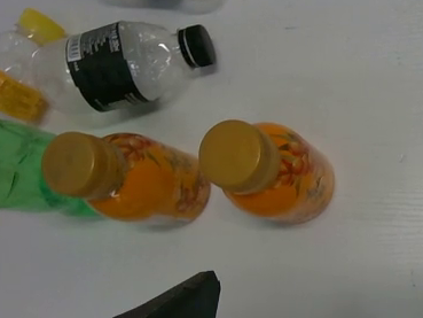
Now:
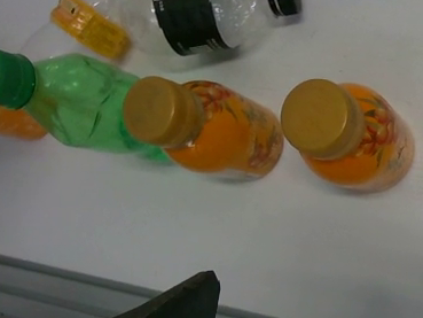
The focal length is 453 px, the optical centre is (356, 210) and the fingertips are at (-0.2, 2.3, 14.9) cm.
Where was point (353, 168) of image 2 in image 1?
[274, 199]
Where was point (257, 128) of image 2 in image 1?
[181, 173]
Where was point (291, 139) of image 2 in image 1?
[211, 177]
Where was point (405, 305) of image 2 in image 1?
out of view
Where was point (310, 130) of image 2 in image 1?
[227, 166]
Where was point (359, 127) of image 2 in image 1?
[274, 160]
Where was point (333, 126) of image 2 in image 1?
[248, 161]
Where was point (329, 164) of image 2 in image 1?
[251, 198]
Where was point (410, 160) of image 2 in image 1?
[331, 188]
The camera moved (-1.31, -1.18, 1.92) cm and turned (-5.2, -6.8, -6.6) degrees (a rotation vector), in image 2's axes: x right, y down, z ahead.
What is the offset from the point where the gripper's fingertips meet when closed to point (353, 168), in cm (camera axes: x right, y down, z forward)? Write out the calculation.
In image 1: (274, 199)
Lens distortion: small
Without the rotation = (274, 199) rotated by (5.2, 6.8, 6.6) degrees = (332, 152)
Shift in x = 332 - 353 = -21 px
Pixels from centre = 332 - 356 = -24 px
Depth = (focal length · move right - pixels from centre · move ahead) / shift = (453 · (-1.31) - (-24) · 1.92) / (-21) = (-593.43 - (-46.08)) / (-21) = -547.35 / (-21) = 26.1 cm
Right of the camera = (x - centre x) · depth / focal length = (353 - 356) · 26.1 / 453 = -0.2 cm
Down from the camera = (y - centre y) · depth / focal length = (168 - 210) · 26.1 / 453 = -2.4 cm
From the fingertips = (right, down, depth) - fingertips = (-0.2, -2.4, 26.1) - (-0.2, 2.3, 14.9) = (0.0, -4.7, 11.2) cm
Between the fingers? no
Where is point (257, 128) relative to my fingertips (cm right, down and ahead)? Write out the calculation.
In image 1: (181, 173)
Lens distortion: small, but the parallax is too slight for a reliable depth
Estimated depth ≈ 31.6 cm
Right of the camera = (x - centre x) · depth / focal length = (257 - 356) · 31.6 / 453 = -6.9 cm
Down from the camera = (y - centre y) · depth / focal length = (128 - 210) · 31.6 / 453 = -5.7 cm
From the fingertips = (right, down, depth) - fingertips = (-6.9, -5.7, 31.6) - (-0.2, 2.3, 14.9) = (-6.7, -8.0, 16.7) cm
Between the fingers? no
